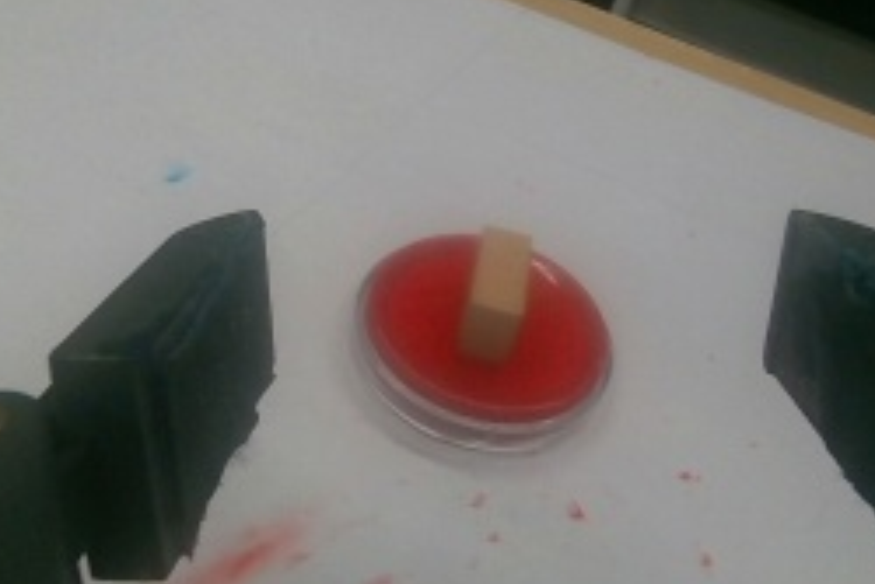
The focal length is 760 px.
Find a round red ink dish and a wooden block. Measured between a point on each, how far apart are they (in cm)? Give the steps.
Round red ink dish: at (505, 403), depth: about 20.9 cm
Wooden block: at (495, 309), depth: about 20.3 cm
Gap across the image: about 2.7 cm
Depth gap = 20.9 - 20.3 = 0.6 cm
Total distance = sqrt(gap across the image^2 + depth gap^2) = sqrt(2.7^2 + 0.6^2) = 2.8 cm
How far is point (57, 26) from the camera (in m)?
0.336
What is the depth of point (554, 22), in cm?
46.3
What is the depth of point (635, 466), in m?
0.222
